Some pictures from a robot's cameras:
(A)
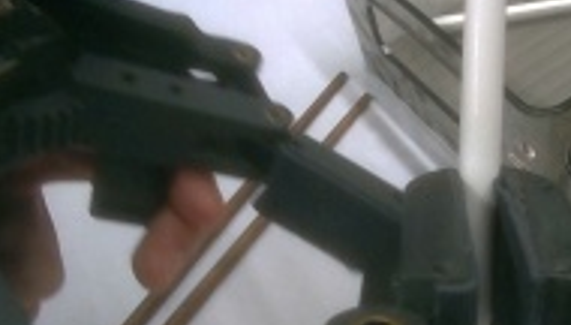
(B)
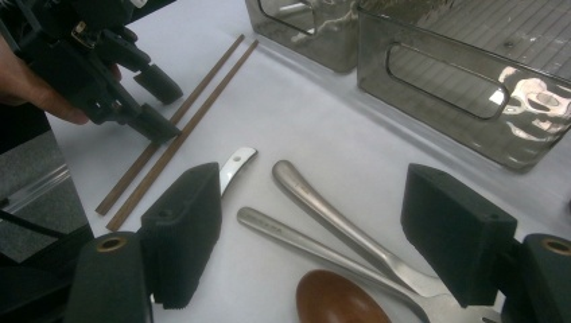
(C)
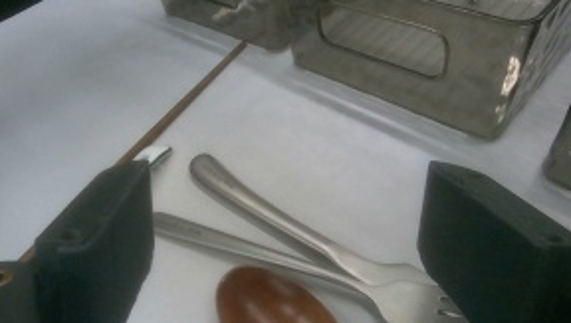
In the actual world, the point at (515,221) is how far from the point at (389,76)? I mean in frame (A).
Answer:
24.5 centimetres
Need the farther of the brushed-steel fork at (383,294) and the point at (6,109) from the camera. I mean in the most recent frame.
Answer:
the point at (6,109)
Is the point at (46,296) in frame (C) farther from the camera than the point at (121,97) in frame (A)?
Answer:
no
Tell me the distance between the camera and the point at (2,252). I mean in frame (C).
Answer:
24.3 centimetres
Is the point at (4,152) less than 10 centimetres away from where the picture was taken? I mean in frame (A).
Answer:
no
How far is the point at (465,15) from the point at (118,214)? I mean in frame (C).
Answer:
19.1 centimetres
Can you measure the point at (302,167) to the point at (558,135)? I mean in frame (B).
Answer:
15.9 centimetres
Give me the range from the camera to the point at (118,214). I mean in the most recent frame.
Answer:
7.5 centimetres
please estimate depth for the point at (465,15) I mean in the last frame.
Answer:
20.8 centimetres
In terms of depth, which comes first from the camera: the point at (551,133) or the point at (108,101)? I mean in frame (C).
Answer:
the point at (551,133)
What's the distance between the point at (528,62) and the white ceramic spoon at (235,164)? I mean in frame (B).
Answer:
27.0 centimetres
